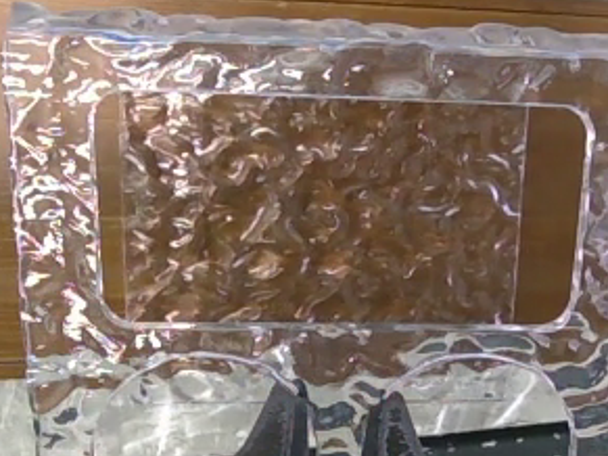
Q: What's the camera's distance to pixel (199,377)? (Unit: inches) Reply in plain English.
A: The camera is separated from pixel (199,377) by 5.5 inches.
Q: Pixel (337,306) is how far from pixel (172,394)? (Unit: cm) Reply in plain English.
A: The distance separating pixel (172,394) and pixel (337,306) is roughly 3.2 centimetres.
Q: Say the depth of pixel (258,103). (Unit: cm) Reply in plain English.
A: The range from the camera to pixel (258,103) is 13.1 centimetres.
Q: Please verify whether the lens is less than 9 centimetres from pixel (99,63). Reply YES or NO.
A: NO
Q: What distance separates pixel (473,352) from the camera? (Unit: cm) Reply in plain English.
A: The distance from the camera to pixel (473,352) is 13.7 centimetres.
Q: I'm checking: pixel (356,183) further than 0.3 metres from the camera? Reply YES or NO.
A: NO
